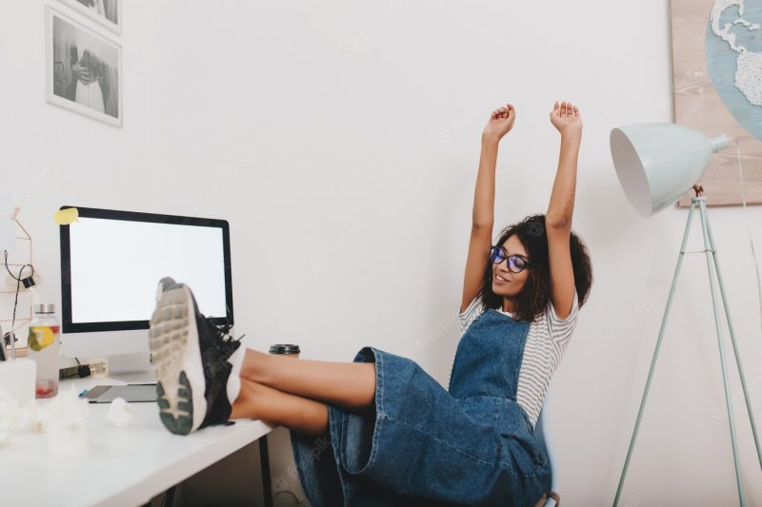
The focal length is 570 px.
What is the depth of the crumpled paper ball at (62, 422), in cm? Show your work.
Opposite edges: (66, 389), (66, 456)
Real size ≈ 9.3 cm
Size in the image = 456 − 389 = 67 px
Depth = focal length × real size ÷ size in the image = 570 × 9.3 ÷ 67 = 79.1 cm
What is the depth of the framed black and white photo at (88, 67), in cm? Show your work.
Opposite edges: (46, 7), (120, 126)
Real size ≈ 46.4 cm
Size in the image = √((120 − 46)² + (126 − 7)²) = 140 px
Depth = focal length × real size ÷ size in the image = 570 × 46.4 ÷ 140 = 188.9 cm
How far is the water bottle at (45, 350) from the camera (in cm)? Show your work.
Opposite edges: (44, 303), (44, 398)
Real size ≈ 20.8 cm
Size in the image = 398 − 303 = 95 px
Depth = focal length × real size ÷ size in the image = 570 × 20.8 ÷ 95 = 124.8 cm
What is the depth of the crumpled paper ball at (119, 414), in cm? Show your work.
Opposite edges: (119, 397), (119, 427)
Real size ≈ 4.8 cm
Size in the image = 427 − 397 = 30 px
Depth = focal length × real size ÷ size in the image = 570 × 4.8 ÷ 30 = 91.2 cm
